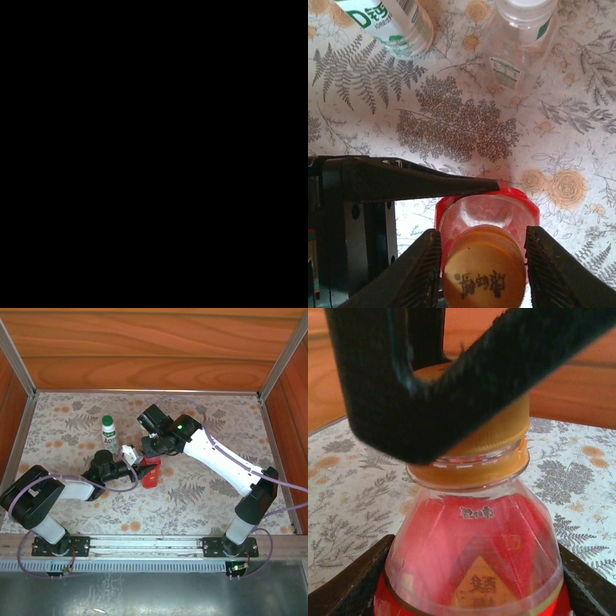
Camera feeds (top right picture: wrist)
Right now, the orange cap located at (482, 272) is 0.015 m from the gripper tips.
